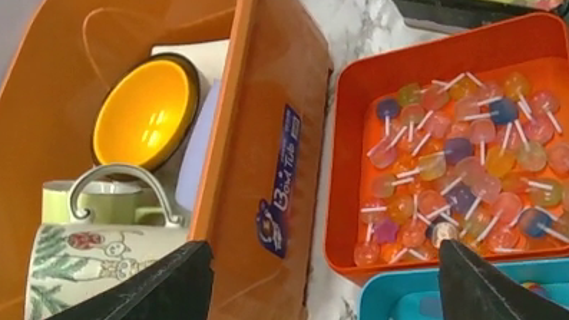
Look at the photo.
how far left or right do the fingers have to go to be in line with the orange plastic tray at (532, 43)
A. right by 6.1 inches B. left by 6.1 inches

A. right by 6.1 inches

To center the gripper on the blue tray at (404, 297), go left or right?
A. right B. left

A. right

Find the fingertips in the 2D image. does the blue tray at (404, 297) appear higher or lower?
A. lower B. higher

A. lower

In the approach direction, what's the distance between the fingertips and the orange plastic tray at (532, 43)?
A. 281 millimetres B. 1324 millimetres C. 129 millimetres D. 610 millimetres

A. 281 millimetres

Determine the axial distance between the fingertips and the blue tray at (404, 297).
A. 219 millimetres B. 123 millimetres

B. 123 millimetres

